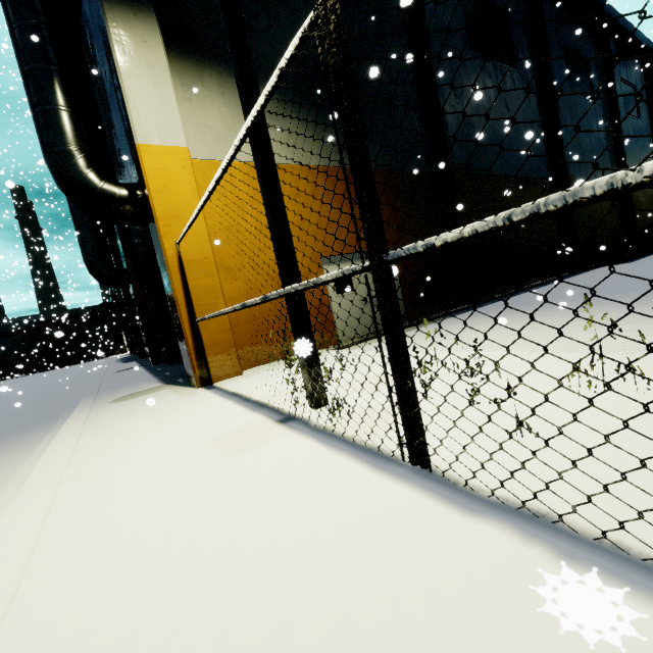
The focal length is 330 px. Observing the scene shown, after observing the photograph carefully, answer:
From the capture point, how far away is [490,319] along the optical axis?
8.33 m

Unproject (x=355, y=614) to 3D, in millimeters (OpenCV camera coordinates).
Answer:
(111, 1100, 1246)

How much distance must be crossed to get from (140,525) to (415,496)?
5.92 ft

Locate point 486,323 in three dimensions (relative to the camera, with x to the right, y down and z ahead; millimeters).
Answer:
(3849, -61, 7871)

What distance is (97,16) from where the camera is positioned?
22.1 feet

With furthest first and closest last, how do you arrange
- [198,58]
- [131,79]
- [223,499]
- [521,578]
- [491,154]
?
[491,154], [198,58], [131,79], [223,499], [521,578]

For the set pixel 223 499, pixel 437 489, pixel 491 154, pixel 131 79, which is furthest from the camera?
pixel 491 154

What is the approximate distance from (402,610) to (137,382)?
10.8 meters

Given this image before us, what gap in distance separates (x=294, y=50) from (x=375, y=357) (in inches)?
180

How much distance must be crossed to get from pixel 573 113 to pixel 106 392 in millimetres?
27147

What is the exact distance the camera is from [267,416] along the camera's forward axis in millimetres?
3854

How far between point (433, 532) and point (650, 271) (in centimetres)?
1439

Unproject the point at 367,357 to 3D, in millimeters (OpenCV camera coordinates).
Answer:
(774, 583, 6117)

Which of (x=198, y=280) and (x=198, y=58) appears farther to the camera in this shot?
(x=198, y=58)

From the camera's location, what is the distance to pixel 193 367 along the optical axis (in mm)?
6719

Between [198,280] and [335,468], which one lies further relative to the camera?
[198,280]

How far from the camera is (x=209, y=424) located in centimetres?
403

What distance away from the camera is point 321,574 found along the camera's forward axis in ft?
4.79

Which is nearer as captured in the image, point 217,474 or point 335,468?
point 335,468

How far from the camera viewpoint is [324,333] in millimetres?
9055

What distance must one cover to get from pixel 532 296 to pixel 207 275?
10.6 metres

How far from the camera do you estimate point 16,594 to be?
1771 mm

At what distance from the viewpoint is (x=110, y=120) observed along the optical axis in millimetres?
12164
